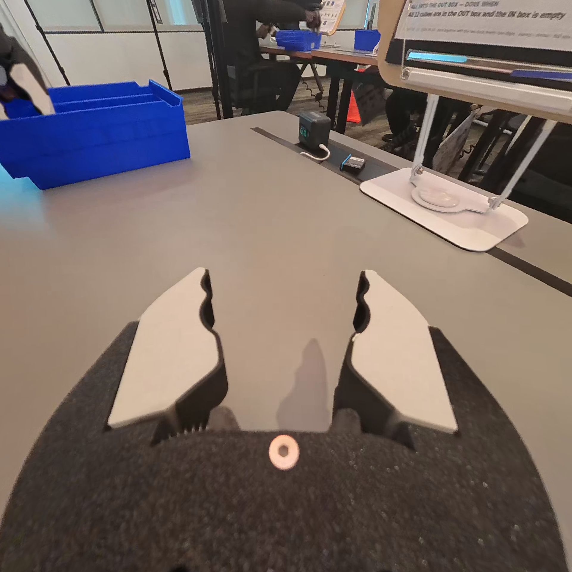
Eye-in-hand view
### What is the distance between the camera and point column 102, row 74, in cm?
around 345.7 cm

### Say the depth of point column 191, row 233. (in cm)
around 33.8 cm

### Which of point column 343, row 315 and point column 158, row 105 is at the greater distance from the camera?
point column 158, row 105

### distance camera point column 561, row 388
(in cm)
around 20.3 cm

### Can you tell how far point column 301, row 39 is from the camera, in cm?
around 195.3 cm

